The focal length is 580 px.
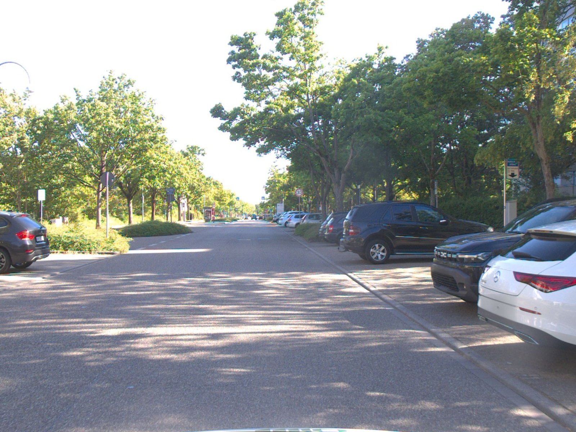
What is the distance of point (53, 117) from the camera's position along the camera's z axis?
39916mm

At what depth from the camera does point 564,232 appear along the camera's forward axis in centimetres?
551

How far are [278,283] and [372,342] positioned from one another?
5756 mm

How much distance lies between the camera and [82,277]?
13.8 m

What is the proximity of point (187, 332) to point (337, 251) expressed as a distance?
15.1 meters

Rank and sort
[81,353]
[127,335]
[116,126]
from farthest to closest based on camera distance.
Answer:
[116,126], [127,335], [81,353]

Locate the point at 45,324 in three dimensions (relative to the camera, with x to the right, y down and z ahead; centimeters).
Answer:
(-335, 143, 796)

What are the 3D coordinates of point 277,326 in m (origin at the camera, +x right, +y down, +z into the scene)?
(-0.14, 1.42, 7.83)

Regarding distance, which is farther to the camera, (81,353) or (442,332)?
(442,332)

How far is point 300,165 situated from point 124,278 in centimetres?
2872

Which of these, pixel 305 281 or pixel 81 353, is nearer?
pixel 81 353

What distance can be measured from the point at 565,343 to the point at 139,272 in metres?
11.3

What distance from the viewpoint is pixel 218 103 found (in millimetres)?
30478

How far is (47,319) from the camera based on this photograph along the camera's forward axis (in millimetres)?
8321

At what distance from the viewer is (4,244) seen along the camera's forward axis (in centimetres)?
1472

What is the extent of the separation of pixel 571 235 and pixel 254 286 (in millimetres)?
7574

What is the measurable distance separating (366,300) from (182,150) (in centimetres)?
6834

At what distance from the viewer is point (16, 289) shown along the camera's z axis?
1177 centimetres

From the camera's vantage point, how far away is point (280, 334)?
7.31m

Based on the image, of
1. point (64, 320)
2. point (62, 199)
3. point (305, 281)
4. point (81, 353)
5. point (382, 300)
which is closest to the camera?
point (81, 353)

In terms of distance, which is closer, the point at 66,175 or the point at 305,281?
the point at 305,281

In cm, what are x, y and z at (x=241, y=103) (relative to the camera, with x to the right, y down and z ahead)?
(-241, -552, 2979)

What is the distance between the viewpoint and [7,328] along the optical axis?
7.78 m
